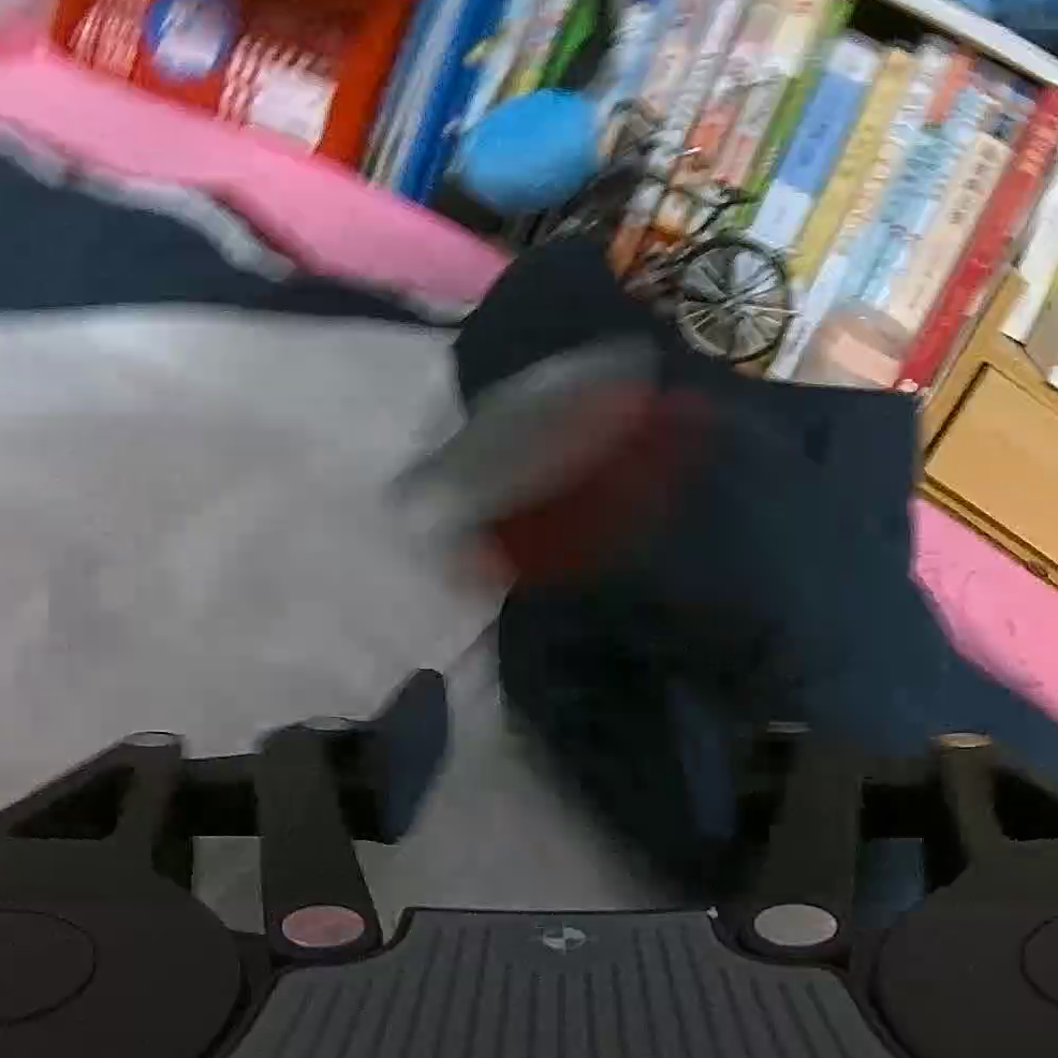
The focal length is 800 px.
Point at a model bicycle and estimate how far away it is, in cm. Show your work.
Location: (698, 272)
Edges: (592, 178), (790, 318)
Size in the image = √((790 − 592)² + (318 − 178)²) = 242 px
Real size ≈ 13.0 cm
Depth = focal length × real size ÷ size in the image = 800 × 13.0 ÷ 242 = 43.0 cm
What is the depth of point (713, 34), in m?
0.378
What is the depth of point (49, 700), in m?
0.119
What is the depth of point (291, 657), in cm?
15.3
